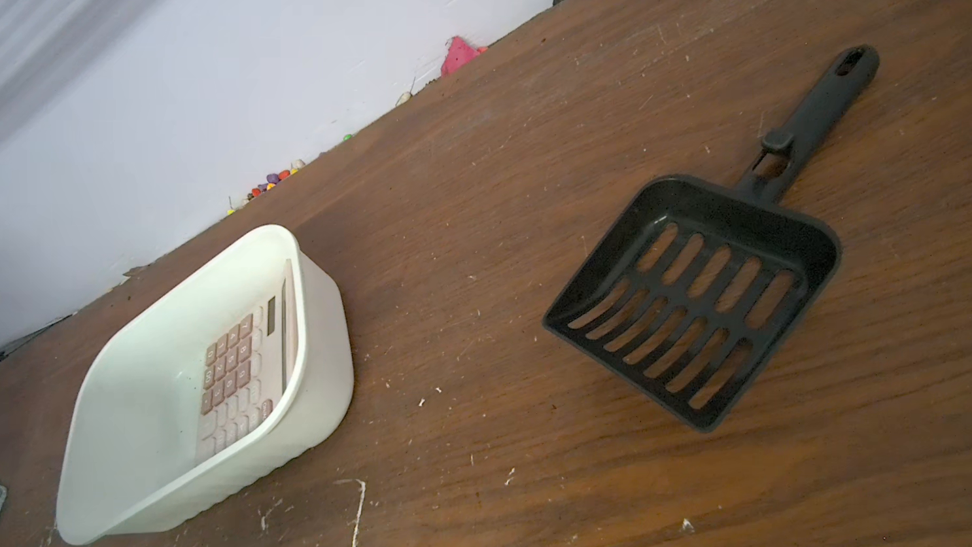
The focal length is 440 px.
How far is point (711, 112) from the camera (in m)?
0.283
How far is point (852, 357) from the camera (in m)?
0.202
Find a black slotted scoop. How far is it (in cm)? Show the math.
Pixel: (707, 270)
Edge pixels: (624, 378), (877, 53)
Apparent size = sqrt((877 - 624)**2 + (378 - 53)**2) = 412 px
Physical size ~ 21.8 cm
Distance = focal length * physical size / apparent size = 440 * 21.8 / 412 = 23.3 cm
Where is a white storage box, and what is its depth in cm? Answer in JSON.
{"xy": [123, 455], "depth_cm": 36.3}
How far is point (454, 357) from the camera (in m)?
0.299
